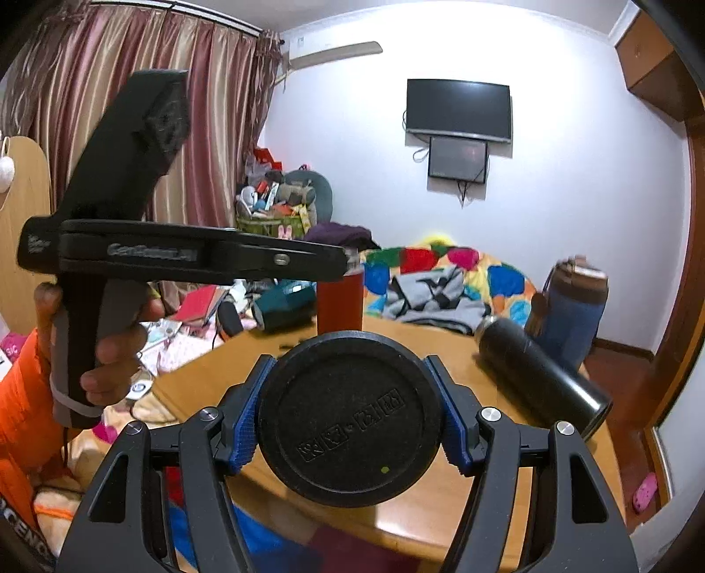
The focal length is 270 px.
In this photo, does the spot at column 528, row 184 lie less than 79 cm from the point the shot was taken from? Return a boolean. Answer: false
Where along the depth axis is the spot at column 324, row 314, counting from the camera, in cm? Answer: About 34.4 cm from the camera.
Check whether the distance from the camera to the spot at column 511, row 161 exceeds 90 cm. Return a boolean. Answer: true
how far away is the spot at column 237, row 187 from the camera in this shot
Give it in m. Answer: Around 2.061 m.
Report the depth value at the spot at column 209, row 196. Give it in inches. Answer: About 68.3 in.
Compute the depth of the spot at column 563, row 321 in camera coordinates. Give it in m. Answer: That's 0.236 m.
